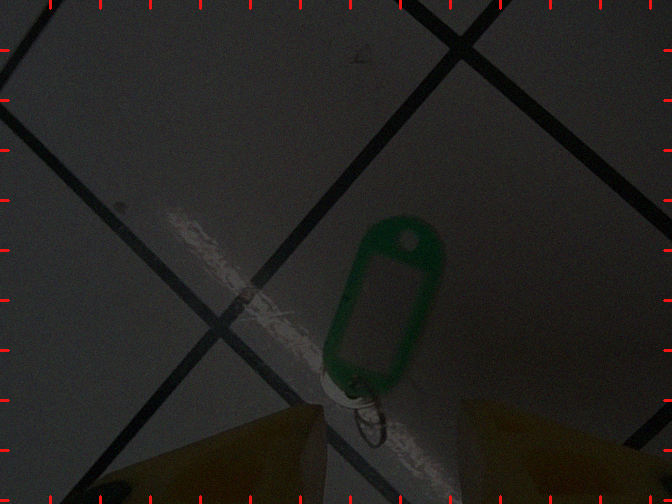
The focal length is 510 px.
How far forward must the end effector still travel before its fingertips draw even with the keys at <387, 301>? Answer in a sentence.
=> Measured along the approach axis, the fingertips are short of the keys at <387, 301> by 4.5 centimetres.
